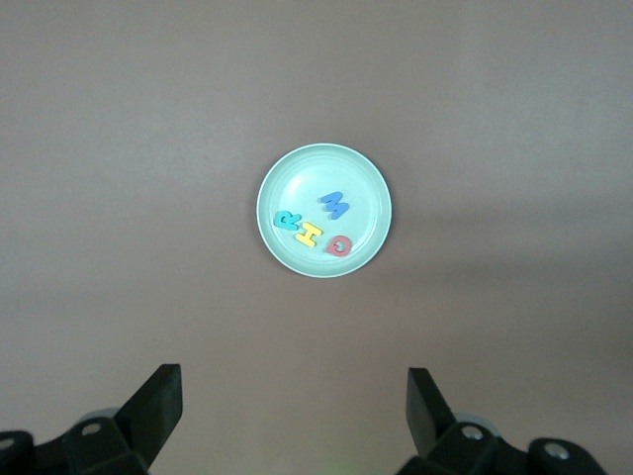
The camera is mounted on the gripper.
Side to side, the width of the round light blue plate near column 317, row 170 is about 200 millimetres.
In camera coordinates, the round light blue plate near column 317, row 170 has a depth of 580 millimetres.
